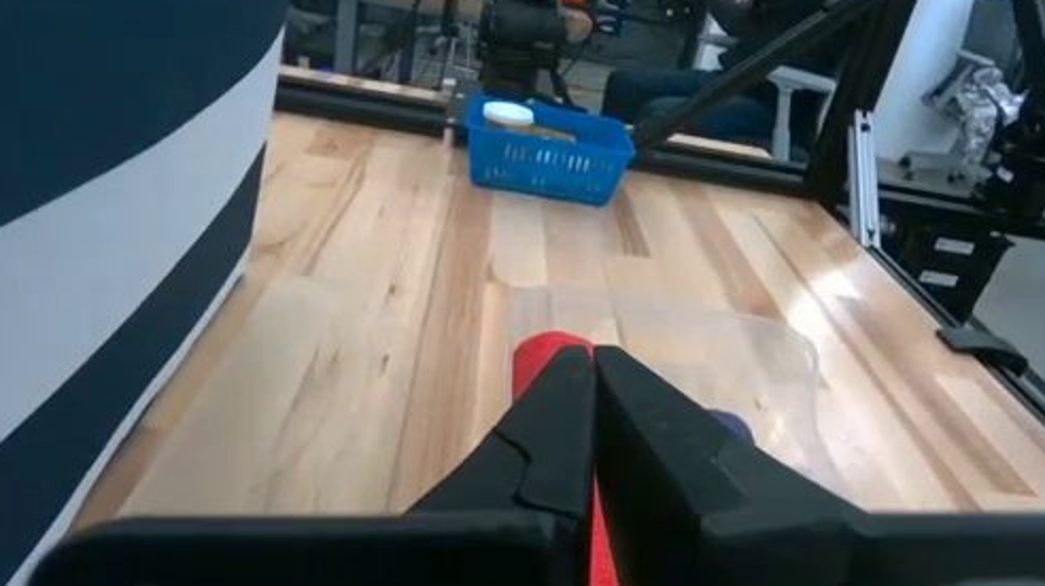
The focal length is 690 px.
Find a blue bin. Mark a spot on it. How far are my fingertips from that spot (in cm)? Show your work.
Where the fingertips would meet: at (599, 378), depth ≈ 11.0 cm
Blue bin: at (527, 164), depth ≈ 61.7 cm
Forward = object depth - fingertip depth = 61.7 - 11.0 = 50.7 cm
Right of the fingertips ≈ -1.7 cm
Down from the fingertips ≈ -10.2 cm
Total distance = sqrt(forward^2 + right^2 + down^2) = sqrt(50.7^2 + (-1.7)^2 + (-10.2)^2) = 51.7 cm
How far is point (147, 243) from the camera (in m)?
0.224
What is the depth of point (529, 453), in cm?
6.9
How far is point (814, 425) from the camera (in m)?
0.394
